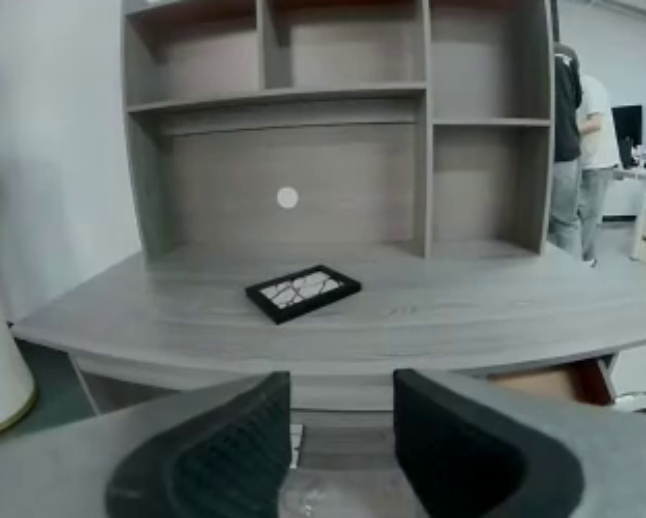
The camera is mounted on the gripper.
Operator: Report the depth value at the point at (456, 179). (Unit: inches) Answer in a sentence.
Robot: In this image, the depth of the point at (456, 179) is roughly 26.5 inches.
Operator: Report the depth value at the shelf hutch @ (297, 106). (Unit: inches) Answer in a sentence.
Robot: In this image, the depth of the shelf hutch @ (297, 106) is roughly 25.3 inches.
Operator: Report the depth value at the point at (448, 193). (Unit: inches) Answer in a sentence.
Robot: In this image, the depth of the point at (448, 193) is roughly 27.1 inches.
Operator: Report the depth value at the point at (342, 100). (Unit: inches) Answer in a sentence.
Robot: In this image, the depth of the point at (342, 100) is roughly 24.5 inches.
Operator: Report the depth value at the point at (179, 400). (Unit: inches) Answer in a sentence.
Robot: In this image, the depth of the point at (179, 400) is roughly 3.5 inches.
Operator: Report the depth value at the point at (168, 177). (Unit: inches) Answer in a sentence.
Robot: In this image, the depth of the point at (168, 177) is roughly 28.6 inches.
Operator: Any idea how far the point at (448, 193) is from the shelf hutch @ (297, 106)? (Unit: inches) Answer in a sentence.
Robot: In the real scene, the point at (448, 193) and the shelf hutch @ (297, 106) are separated by 15.9 inches, point to point.
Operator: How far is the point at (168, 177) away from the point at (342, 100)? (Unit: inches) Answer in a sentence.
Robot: distance from the point at (168, 177) to the point at (342, 100) is roughly 18.3 inches
